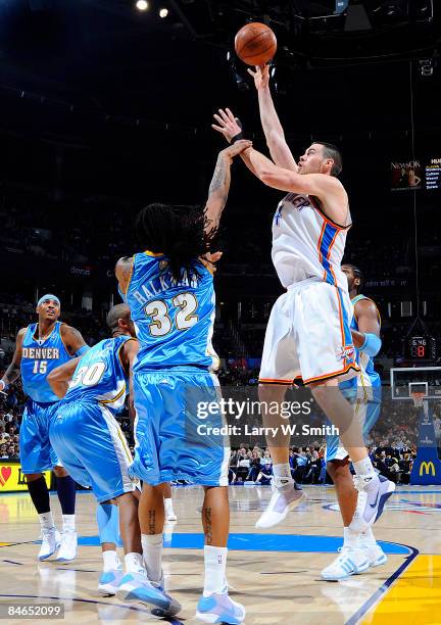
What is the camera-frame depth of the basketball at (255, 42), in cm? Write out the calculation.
Edge pixels: (255, 22), (255, 67)
Actual span across the view ≈ 30.6 cm
Span in the image = 67 - 22 = 45 px
Focal length ≈ 720 px
Depth = focal length × actual span / span in the image = 720 × 30.6 / 45 = 489.6 cm
